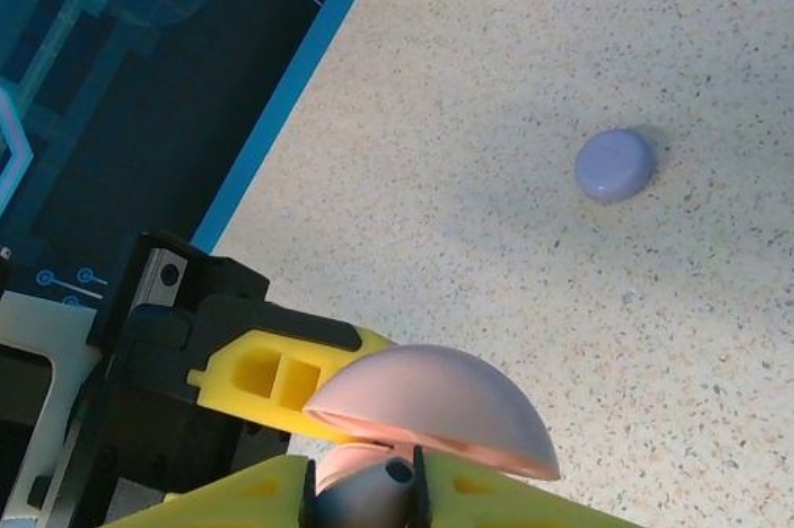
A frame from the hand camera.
1. gripper to the rounded purple case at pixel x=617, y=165: go left or go right?
right
2. Along the line the hand is pointing, how far ahead of the fingertips does the rounded purple case lie?
12.3 inches
